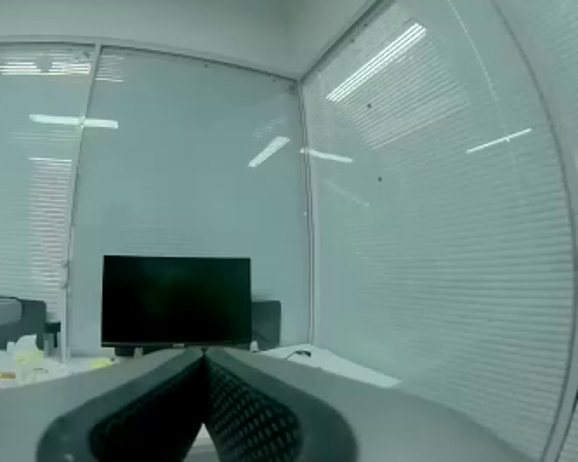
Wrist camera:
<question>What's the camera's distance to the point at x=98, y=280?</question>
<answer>The camera is 86.2 cm from the point at x=98, y=280.</answer>
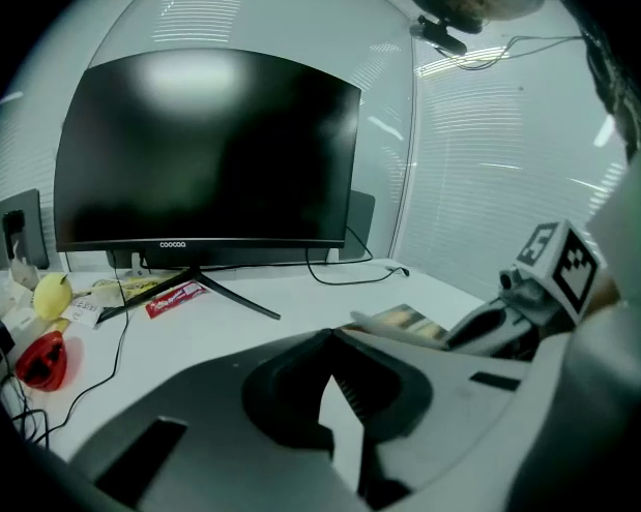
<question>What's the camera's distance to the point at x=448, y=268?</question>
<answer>The camera is 50.2 cm from the point at x=448, y=268.</answer>
